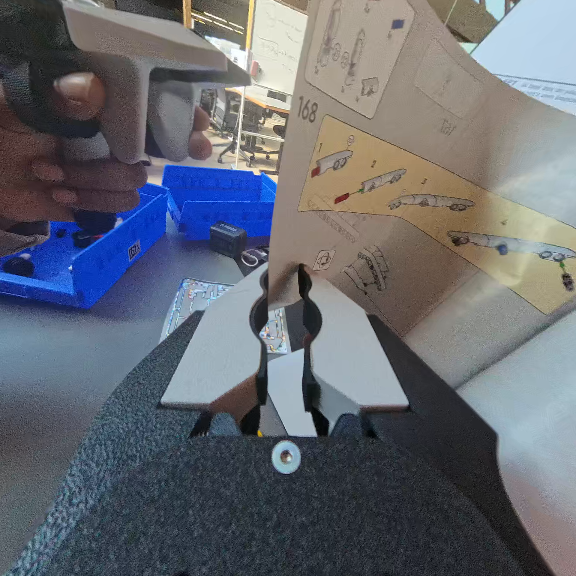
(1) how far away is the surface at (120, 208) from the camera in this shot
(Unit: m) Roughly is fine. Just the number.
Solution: 0.18
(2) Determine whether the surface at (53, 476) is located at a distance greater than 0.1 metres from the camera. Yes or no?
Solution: yes
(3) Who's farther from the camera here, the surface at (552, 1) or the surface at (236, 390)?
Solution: surface at (552, 1)
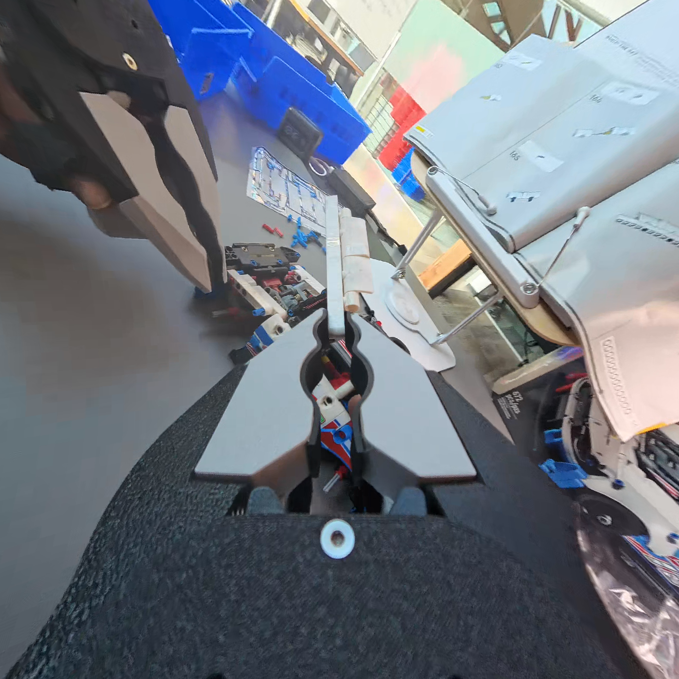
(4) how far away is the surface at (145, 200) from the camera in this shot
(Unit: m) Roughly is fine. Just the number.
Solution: 0.14
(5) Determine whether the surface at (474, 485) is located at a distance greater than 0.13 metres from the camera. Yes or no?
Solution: no
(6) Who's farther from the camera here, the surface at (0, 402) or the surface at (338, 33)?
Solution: surface at (338, 33)
